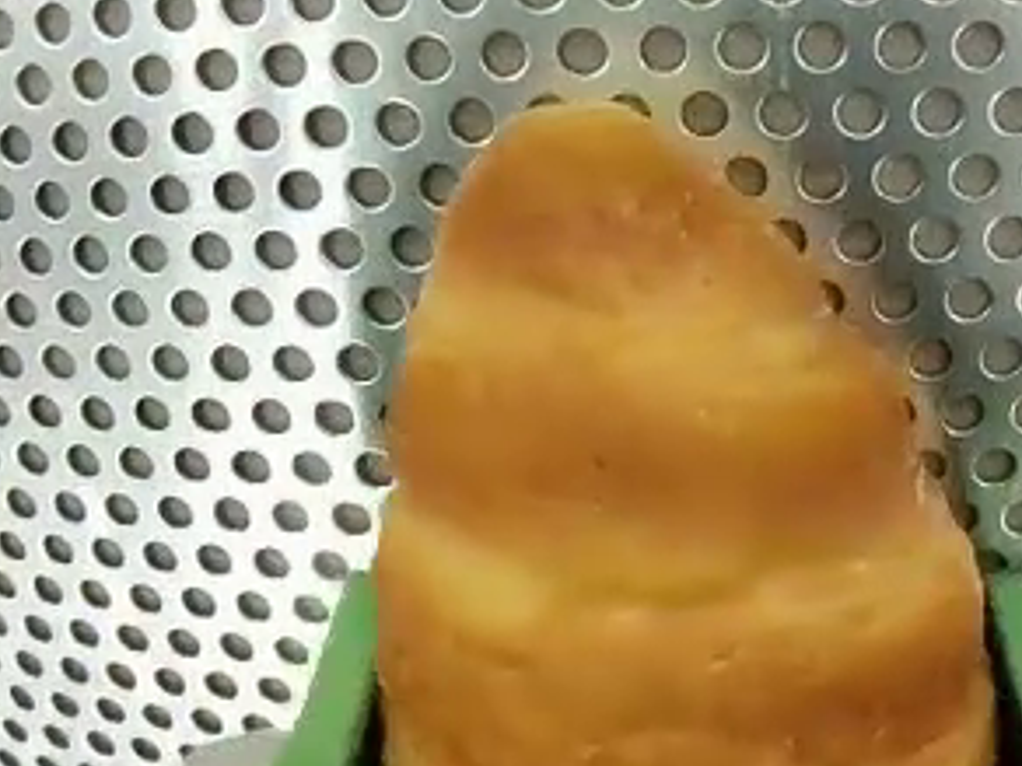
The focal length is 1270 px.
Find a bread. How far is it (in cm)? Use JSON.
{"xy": [680, 669], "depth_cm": 9.7}
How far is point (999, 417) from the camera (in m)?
0.141
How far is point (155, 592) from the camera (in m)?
0.161
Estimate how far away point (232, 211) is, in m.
0.138
